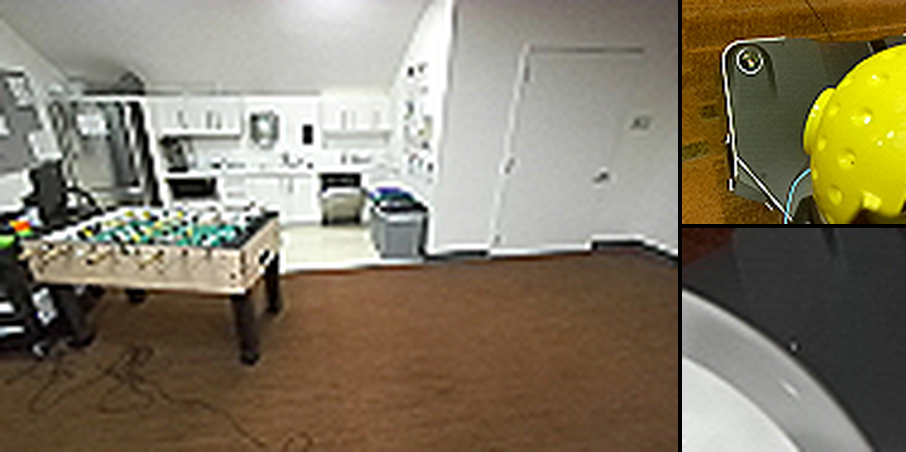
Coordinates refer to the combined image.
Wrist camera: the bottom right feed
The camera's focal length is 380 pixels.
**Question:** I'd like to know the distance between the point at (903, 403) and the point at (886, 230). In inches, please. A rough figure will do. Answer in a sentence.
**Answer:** The Euclidean distance from the point at (903, 403) to the point at (886, 230) measures 8 inches.

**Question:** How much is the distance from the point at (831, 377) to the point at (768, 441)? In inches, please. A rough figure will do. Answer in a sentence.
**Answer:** Measured in 3D, the distance from the point at (831, 377) to the point at (768, 441) is 11 inches.

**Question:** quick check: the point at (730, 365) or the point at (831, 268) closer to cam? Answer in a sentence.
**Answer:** In this photo, of the point at (730, 365) and the point at (831, 268), the one closer to the camera is the point at (730, 365).

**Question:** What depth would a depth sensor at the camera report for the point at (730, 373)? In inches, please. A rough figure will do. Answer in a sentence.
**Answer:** The point at (730, 373) is at a depth of 5 inches.

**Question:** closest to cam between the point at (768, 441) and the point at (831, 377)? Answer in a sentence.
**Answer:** Of the point at (768, 441) and the point at (831, 377), the camera is closer to the point at (768, 441).

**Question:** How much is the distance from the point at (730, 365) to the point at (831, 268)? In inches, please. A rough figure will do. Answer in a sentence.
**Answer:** From the point at (730, 365) to the point at (831, 268) it is 13 inches.

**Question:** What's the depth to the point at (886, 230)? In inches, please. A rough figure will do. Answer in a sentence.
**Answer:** The distance from the camera to the point at (886, 230) is 17 inches.

